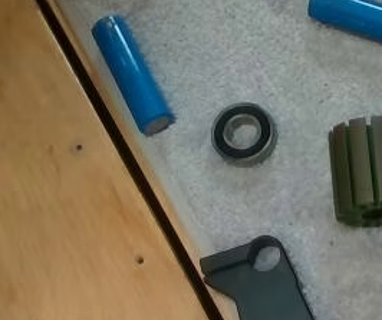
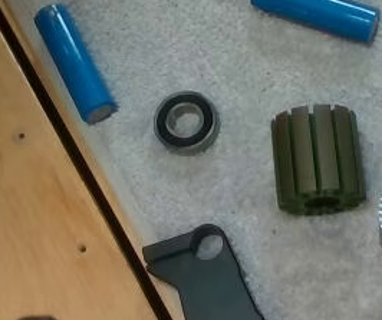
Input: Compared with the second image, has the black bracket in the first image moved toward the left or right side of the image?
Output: right
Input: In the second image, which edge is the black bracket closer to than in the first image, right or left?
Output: left
